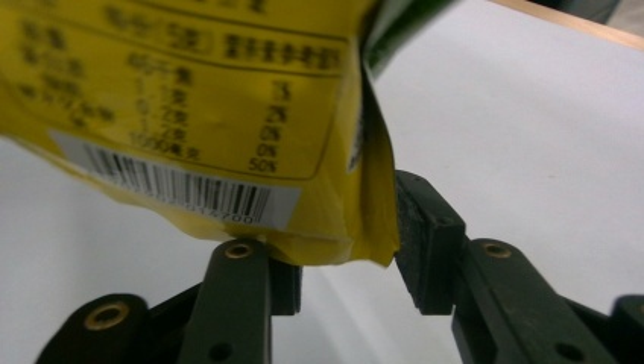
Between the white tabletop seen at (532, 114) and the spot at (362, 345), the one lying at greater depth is the white tabletop seen at (532, 114).
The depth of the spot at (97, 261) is 6 inches.
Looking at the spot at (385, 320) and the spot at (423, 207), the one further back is the spot at (385, 320).
